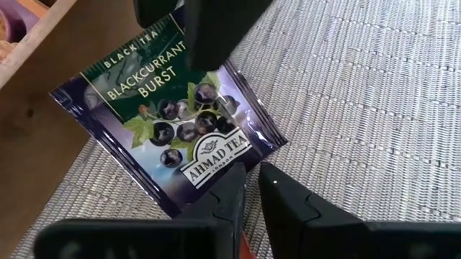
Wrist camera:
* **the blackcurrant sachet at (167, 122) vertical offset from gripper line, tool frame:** Up: 24mm
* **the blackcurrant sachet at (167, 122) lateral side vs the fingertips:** Left
